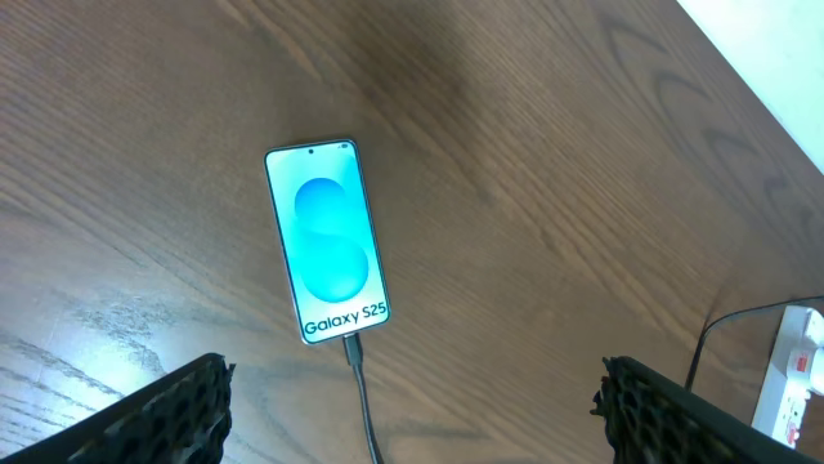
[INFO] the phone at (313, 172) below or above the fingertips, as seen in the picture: above
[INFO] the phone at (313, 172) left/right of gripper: left
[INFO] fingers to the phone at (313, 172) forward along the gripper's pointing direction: 23 centimeters
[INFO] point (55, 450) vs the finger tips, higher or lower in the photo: lower
